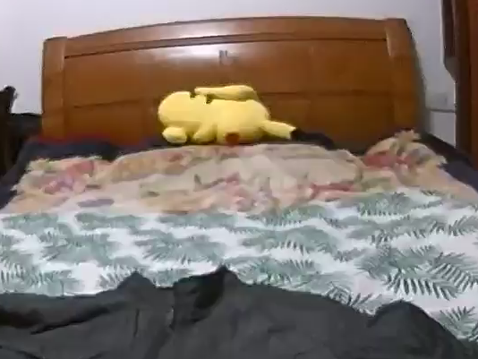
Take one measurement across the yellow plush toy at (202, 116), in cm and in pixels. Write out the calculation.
Physical span: about 38.8 cm
Opposite edges: (158, 119), (270, 112)
Span in pixels = sqrt((270 - 158)^2 + (119 - 112)^2) = 112 px
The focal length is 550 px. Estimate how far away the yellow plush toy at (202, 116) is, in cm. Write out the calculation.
Distance = focal length * physical span / span in pixels = 550 * 38.8 / 112 = 190.5 cm
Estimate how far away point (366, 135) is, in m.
1.904
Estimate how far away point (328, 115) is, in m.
1.934
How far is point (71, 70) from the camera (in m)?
2.078
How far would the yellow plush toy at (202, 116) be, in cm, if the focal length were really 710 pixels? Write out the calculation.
Distance = focal length * physical span / span in pixels = 710 * 38.8 / 112 = 246.0 cm
